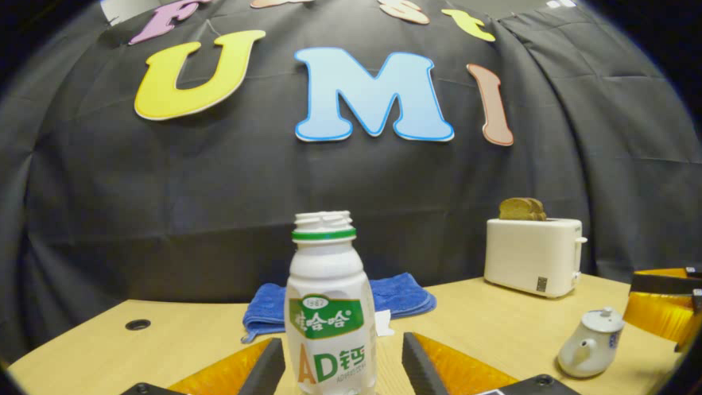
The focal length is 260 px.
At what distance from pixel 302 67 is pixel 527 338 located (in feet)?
2.485

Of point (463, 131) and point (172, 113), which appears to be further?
point (463, 131)

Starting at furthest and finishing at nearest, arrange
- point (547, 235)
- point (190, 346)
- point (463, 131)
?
point (463, 131) → point (547, 235) → point (190, 346)

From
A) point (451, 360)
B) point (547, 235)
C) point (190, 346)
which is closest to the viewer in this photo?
point (451, 360)

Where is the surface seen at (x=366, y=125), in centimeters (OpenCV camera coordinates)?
(3.6, -18.2, 54.7)

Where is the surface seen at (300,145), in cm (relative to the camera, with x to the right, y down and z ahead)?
(-10.4, -12.4, 51.4)

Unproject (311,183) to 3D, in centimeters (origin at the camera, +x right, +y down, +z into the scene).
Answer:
(-8.0, -3.2, 51.2)

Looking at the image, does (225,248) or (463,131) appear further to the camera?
(463,131)

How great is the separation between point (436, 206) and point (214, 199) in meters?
0.494

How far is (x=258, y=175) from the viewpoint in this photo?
0.491 metres

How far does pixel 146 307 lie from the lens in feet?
1.316

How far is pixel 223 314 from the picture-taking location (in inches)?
16.45

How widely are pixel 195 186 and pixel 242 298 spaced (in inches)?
11.69

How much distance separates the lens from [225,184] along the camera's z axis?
475 millimetres

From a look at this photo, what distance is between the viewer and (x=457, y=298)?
0.474 m

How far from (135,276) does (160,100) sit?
0.487 metres

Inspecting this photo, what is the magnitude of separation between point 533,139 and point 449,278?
0.623 metres

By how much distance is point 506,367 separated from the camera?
201mm

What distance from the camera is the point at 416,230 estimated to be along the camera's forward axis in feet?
1.838

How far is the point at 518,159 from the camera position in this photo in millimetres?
667

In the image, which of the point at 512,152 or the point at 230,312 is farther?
the point at 512,152

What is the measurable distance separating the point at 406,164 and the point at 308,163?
0.219 m

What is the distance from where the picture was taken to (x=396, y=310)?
1.358 ft
